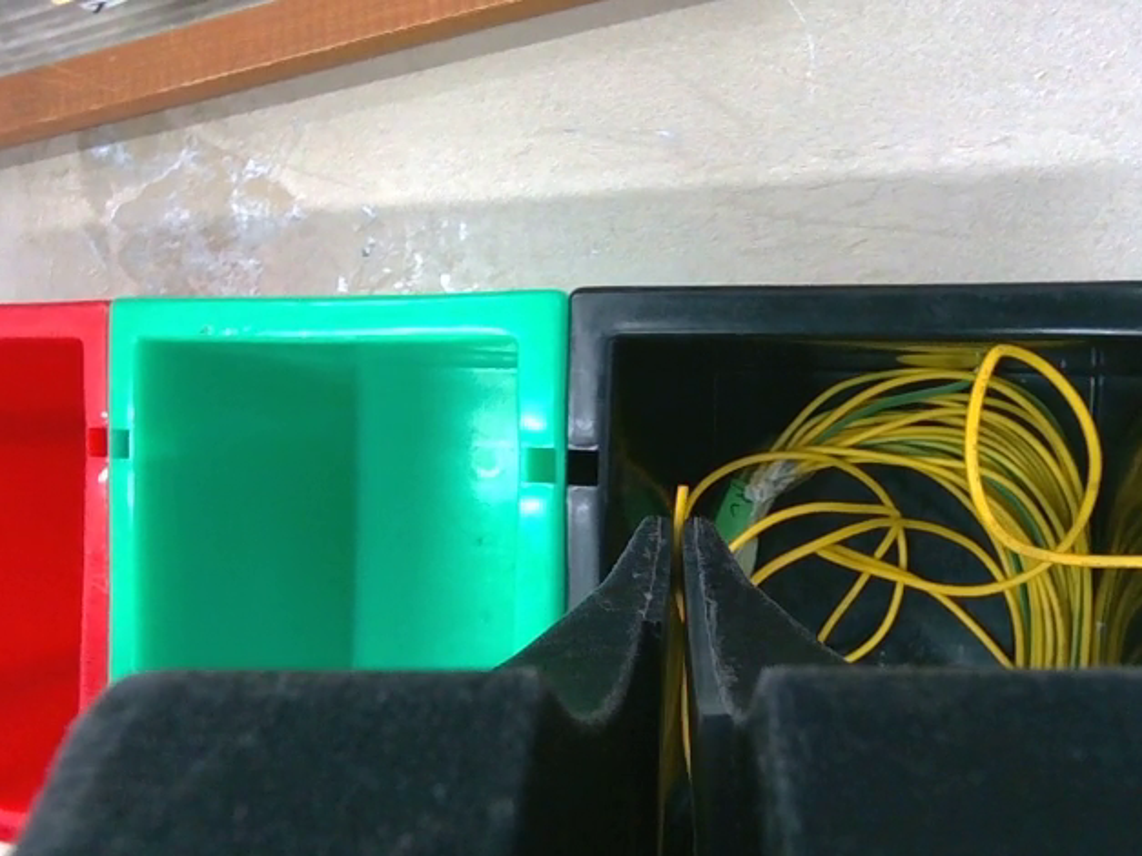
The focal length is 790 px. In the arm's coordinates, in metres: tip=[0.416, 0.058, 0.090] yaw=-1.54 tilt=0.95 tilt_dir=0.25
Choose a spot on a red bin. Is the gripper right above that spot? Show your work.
Red bin: at (2, 365)
Going straight down, the gripper lands at: (747, 512)
Offset right in the image ≈ -0.202 m
Offset up in the image ≈ 0.041 m
Image right, in the arm's axes = (cos(yaw), sin(yaw)) = (cos(-1.54), sin(-1.54)) = (0.031, -1.000)
Image up, in the arm's axes = (-sin(yaw), cos(yaw)) = (1.000, 0.031)
Move = offset right * image right + offset up * image up = -0.202 * (0.031, -1.000) + 0.041 * (1.000, 0.031) = (0.035, 0.203) m
Target = tip + move = (0.416, 0.058) + (0.035, 0.203) = (0.451, 0.261) m
Length of the move = sqrt(0.035^2 + 0.203^2) = 0.206 m
Lined up (within 0.02 m)? 0.206 >= 0.02, so no
